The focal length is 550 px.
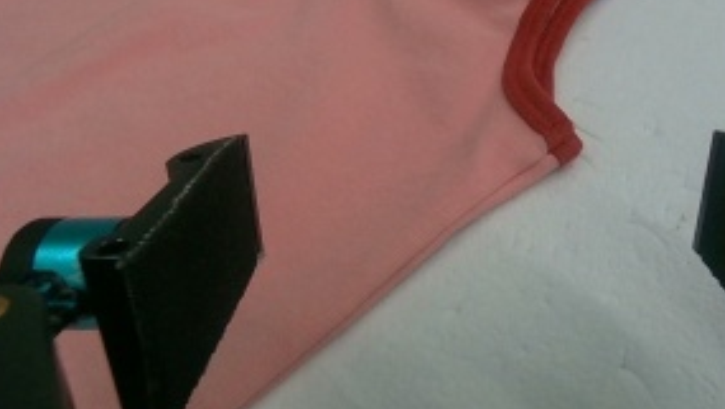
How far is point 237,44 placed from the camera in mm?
211

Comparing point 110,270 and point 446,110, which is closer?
point 110,270

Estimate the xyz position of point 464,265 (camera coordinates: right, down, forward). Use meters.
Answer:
(0.026, 0.015, 0.138)

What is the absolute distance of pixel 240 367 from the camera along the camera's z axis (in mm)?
131

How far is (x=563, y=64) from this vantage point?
0.178m

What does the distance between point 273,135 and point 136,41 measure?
0.272ft

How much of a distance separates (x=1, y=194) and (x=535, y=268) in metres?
0.155

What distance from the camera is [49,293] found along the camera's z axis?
2.77 inches

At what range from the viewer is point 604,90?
16.7 cm

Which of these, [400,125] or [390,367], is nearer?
[390,367]

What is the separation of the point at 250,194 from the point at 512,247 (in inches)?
2.76

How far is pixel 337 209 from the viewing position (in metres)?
0.154

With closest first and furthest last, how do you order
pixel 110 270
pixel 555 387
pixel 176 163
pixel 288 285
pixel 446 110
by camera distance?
pixel 110 270, pixel 176 163, pixel 555 387, pixel 288 285, pixel 446 110

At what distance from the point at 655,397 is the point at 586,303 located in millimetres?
24

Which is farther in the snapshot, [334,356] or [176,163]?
[334,356]

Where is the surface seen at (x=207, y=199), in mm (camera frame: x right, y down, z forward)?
(-22, -1, 84)

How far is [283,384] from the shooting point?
0.128m

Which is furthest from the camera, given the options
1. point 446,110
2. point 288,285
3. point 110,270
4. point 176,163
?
point 446,110

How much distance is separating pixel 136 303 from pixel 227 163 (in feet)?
0.102

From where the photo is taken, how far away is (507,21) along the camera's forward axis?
19.3 centimetres

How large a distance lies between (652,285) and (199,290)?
0.101m

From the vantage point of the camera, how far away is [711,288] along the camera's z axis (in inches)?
4.79

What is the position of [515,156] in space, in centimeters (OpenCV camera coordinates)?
(4.4, -1.4, 15.6)
